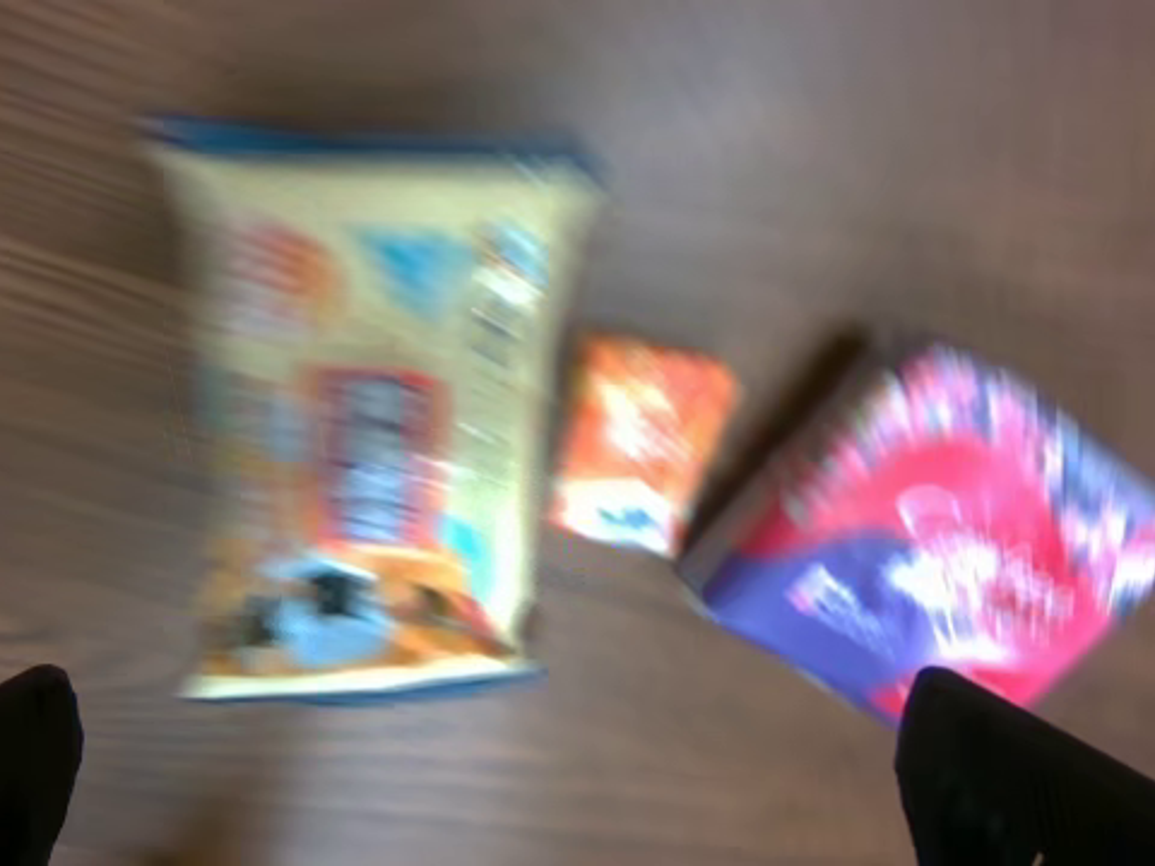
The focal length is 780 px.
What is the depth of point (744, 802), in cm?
37.1
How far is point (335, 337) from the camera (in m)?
0.260
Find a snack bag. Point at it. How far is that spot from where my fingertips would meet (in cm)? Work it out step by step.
Where the fingertips would meet: at (467, 712), depth ≈ 9.5 cm
Snack bag: at (383, 248), depth ≈ 25.5 cm
Ahead = object depth - fingertip depth = 25.5 - 9.5 = 16.0 cm
Right of the fingertips ≈ -2.9 cm
Down from the fingertips ≈ -9.4 cm
Distance = √(ahead² + right² + down²) = √(16.0² + (-2.9)² + (-9.4)²) = 18.8 cm
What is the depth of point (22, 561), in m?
0.329
